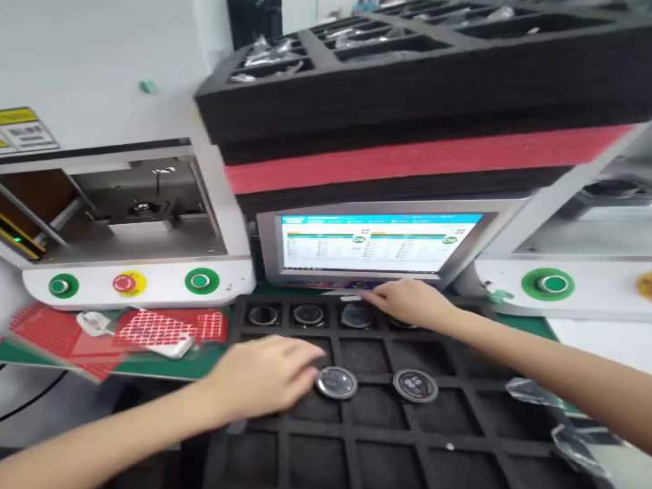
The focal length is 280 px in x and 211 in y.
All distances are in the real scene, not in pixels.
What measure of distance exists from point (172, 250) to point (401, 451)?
0.476 metres

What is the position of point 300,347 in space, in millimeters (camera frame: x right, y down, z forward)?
(-24, 134, 271)

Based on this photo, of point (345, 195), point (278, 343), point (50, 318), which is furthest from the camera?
point (50, 318)

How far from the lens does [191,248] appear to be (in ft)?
1.535

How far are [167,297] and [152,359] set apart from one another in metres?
0.130

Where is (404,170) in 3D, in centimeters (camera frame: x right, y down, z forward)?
(6.5, -8.7, 30.4)

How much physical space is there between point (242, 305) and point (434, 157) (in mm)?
333

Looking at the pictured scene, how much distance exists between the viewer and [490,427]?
0.324 m

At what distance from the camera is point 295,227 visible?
0.377 m

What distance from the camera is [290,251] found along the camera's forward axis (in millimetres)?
414

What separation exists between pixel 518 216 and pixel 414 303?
168 millimetres

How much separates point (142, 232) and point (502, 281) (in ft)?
1.881

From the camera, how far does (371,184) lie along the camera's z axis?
32.6cm

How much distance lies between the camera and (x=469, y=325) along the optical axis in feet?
1.141

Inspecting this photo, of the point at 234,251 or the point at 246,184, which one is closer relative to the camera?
the point at 246,184

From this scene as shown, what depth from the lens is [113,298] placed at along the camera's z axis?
0.401 metres

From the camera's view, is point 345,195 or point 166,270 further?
point 166,270

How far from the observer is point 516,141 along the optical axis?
0.290m

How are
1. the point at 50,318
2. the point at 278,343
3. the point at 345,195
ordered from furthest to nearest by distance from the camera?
1. the point at 50,318
2. the point at 345,195
3. the point at 278,343

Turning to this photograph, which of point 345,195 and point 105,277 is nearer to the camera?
point 345,195

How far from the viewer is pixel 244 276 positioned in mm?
434

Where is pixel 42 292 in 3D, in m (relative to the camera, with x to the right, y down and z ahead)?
(-0.505, 0.108, 0.388)

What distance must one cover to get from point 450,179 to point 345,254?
16.0 centimetres
